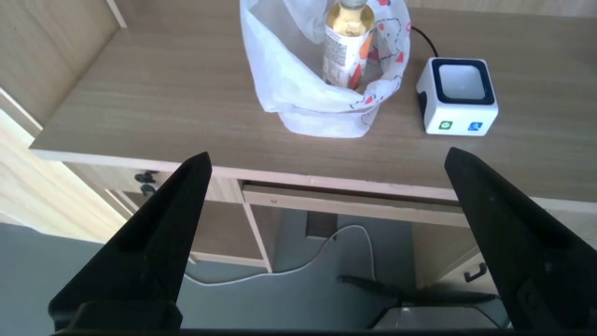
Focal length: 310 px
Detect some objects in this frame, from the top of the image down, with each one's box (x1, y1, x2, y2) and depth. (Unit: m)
white plastic bag: [240, 0, 410, 138]; 0.551 m
glass bottle: [324, 0, 375, 90]; 0.422 m

